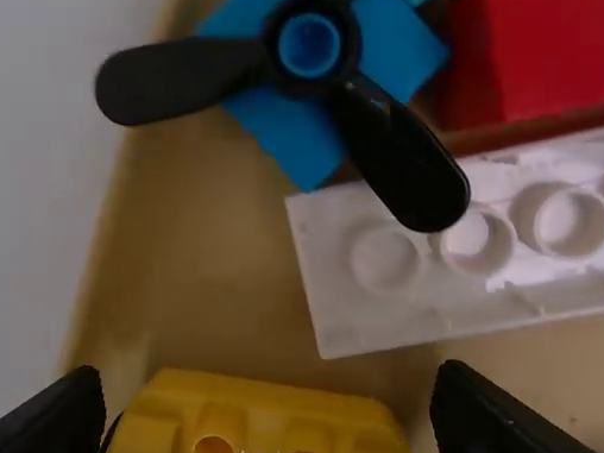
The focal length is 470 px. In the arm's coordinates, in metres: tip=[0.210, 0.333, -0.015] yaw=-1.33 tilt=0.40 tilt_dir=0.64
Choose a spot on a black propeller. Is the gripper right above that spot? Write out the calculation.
Black propeller: pixel (309, 44)
Going straight down, the gripper lands at: (269, 389)
Gap right in the picture ≈ 0.009 m
Gap up in the picture ≈ 0.063 m
Picture right, in the arm's axes = (cos(yaw), sin(yaw)) = (cos(-1.33), sin(-1.33)) = (0.238, -0.971)
Picture up, in the arm's axes = (-sin(yaw), cos(yaw)) = (0.971, 0.238)
Move = gap right * picture right + gap up * picture up = 0.009 * (0.238, -0.971) + 0.063 * (0.971, 0.238) = (0.063, 0.006) m
Goal = tip + move = (0.210, 0.333) + (0.063, 0.006) = (0.273, 0.339) m
Distance to move = sqrt(0.063^2 + 0.006^2) = 0.063 m
Lined up (within 0.02 m)? 0.063 >= 0.02, so no
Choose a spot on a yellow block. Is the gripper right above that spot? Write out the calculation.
Yellow block: pixel (262, 444)
Going straight down, the gripper lands at: (269, 389)
Gap right in the picture ≈ 0.000 m
Gap up in the picture ≈ -0.005 m
Picture right, in the arm's axes = (cos(yaw), sin(yaw)) = (cos(-1.33), sin(-1.33)) = (0.238, -0.971)
Picture up, in the arm's axes = (-sin(yaw), cos(yaw)) = (0.971, 0.238)
Move = gap right * picture right + gap up * picture up = 0.000 * (0.238, -0.971) + (-0.005) * (0.971, 0.238) = (-0.005, -0.001) m
Goal = tip + move = (0.210, 0.333) + (-0.005, -0.001) = (0.205, 0.332) m
Distance to move = sqrt((-0.005)^2 + (-0.001)^2) = 0.005 m
Lined up (within 0.02 m)? 0.005 < 0.02, so yes
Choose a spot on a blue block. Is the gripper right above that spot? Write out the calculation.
Blue block: pixel (281, 133)
Going straight down, the gripper lands at: (269, 389)
Gap right in the picture ≈ 0.003 m
Gap up in the picture ≈ 0.051 m
Picture right, in the arm's axes = (cos(yaw), sin(yaw)) = (cos(-1.33), sin(-1.33)) = (0.238, -0.971)
Picture up, in the arm's axes = (-sin(yaw), cos(yaw)) = (0.971, 0.238)
Move = gap right * picture right + gap up * picture up = 0.003 * (0.238, -0.971) + 0.051 * (0.971, 0.238) = (0.050, 0.009) m
Goal = tip + move = (0.210, 0.333) + (0.050, 0.009) = (0.260, 0.342) m
Distance to move = sqrt(0.050^2 + 0.009^2) = 0.051 m
Lined up (within 0.02 m)? 0.051 >= 0.02, so no
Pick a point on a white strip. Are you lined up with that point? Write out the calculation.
White strip: pixel (471, 246)
Going straight down, the gripper lands at: (269, 389)
Gap right in the picture ≈ 0.037 m
Gap up in the picture ≈ 0.031 m
Picture right, in the arm's axes = (cos(yaw), sin(yaw)) = (cos(-1.33), sin(-1.33)) = (0.238, -0.971)
Picture up, in the arm's axes = (-sin(yaw), cos(yaw)) = (0.971, 0.238)
Move = gap right * picture right + gap up * picture up = 0.037 * (0.238, -0.971) + 0.031 * (0.971, 0.238) = (0.039, -0.029) m
Goal = tip + move = (0.210, 0.333) + (0.039, -0.029) = (0.249, 0.304) m
Distance to move = sqrt(0.039^2 + (-0.029)^2) = 0.049 m
Lined up (within 0.02 m)? 0.049 >= 0.02, so no
